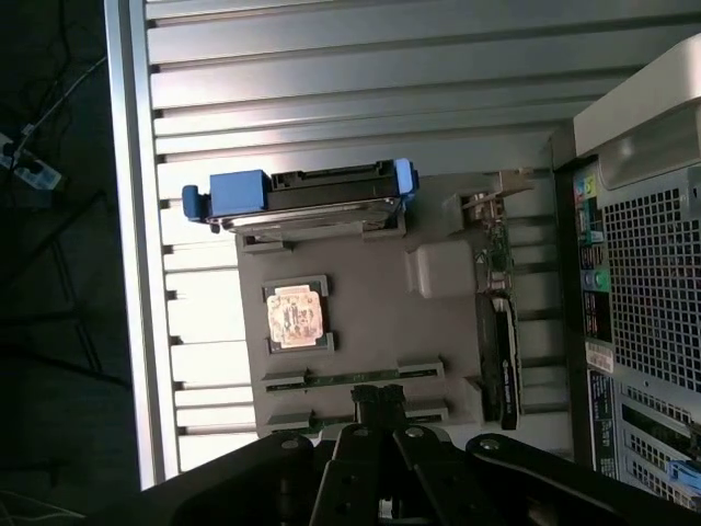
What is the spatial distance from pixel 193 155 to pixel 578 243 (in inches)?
12.94

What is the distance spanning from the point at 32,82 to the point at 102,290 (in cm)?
63.6

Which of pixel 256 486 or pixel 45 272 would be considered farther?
pixel 45 272

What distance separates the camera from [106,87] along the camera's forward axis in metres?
1.194

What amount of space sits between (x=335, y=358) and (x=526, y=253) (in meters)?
0.183

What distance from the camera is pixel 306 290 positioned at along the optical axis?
0.348 meters

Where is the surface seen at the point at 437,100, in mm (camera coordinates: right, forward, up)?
(75, 364, 143)

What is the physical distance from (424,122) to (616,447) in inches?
12.07

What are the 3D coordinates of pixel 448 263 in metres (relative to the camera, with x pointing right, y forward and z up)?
(0.051, 0.222, 0.003)

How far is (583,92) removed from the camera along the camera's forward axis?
358mm

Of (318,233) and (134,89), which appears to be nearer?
(318,233)

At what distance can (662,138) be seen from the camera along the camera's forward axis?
23.9cm

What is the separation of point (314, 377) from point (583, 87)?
0.330m

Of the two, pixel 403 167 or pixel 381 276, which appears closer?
pixel 403 167

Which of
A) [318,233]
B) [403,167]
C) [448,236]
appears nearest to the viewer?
[403,167]

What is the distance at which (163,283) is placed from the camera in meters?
0.375

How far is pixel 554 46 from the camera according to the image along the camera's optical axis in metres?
0.358

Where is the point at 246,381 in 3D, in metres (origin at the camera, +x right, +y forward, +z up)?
(-0.088, 0.371, -0.098)

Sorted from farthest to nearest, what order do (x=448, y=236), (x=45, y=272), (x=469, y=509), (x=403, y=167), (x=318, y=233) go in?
(x=45, y=272), (x=448, y=236), (x=318, y=233), (x=403, y=167), (x=469, y=509)

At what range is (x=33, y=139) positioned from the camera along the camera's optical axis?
3.943 ft

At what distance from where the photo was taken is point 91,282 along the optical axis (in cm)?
117.9

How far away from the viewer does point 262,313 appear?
36.2 cm

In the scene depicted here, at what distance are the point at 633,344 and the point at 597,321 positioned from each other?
1.55 inches
